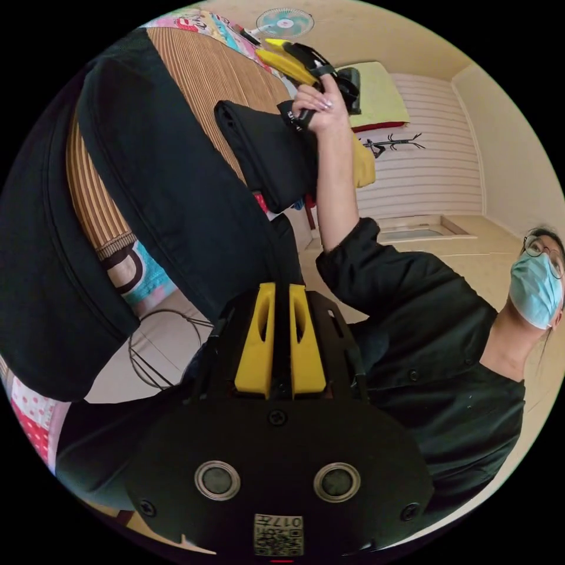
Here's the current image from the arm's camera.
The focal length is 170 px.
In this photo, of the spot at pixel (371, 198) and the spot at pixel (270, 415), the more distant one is the spot at pixel (371, 198).
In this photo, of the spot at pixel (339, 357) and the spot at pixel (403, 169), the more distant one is the spot at pixel (403, 169).
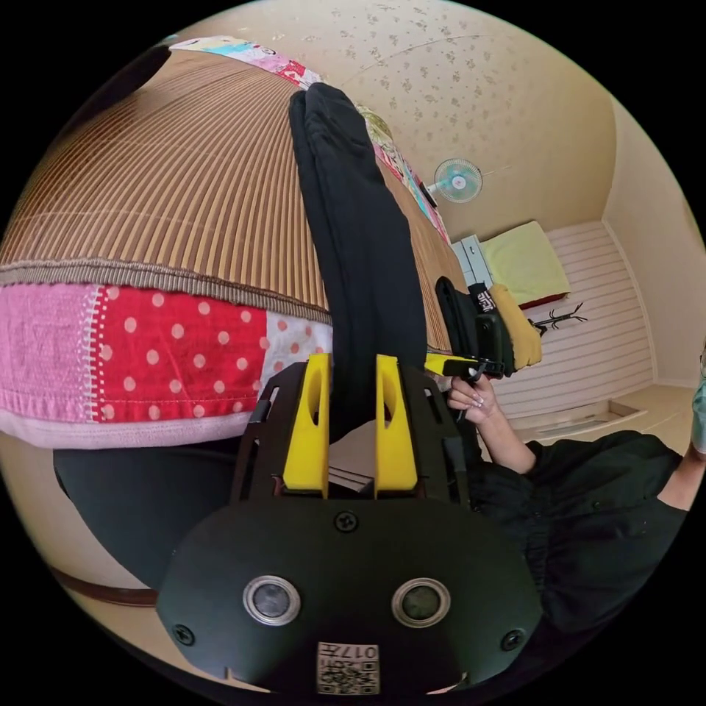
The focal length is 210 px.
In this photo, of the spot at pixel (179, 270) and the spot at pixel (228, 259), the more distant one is the spot at pixel (228, 259).
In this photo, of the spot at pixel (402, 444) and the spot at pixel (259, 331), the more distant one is the spot at pixel (259, 331).
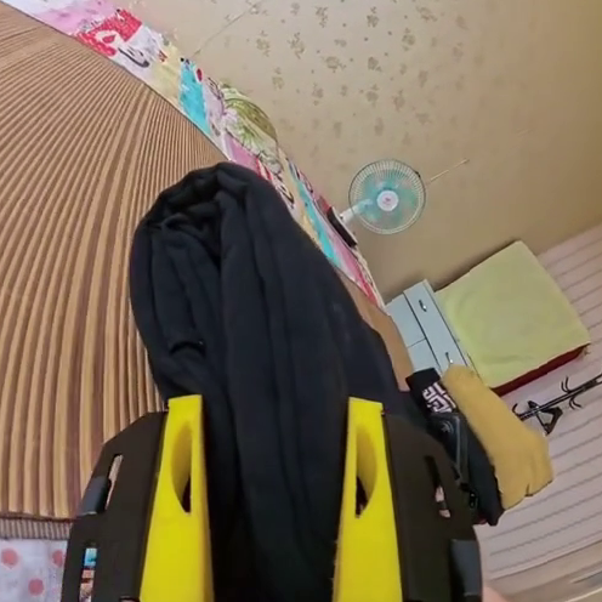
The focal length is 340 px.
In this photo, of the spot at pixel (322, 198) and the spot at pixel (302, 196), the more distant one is the spot at pixel (322, 198).
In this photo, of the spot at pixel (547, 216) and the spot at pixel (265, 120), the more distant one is the spot at pixel (547, 216).
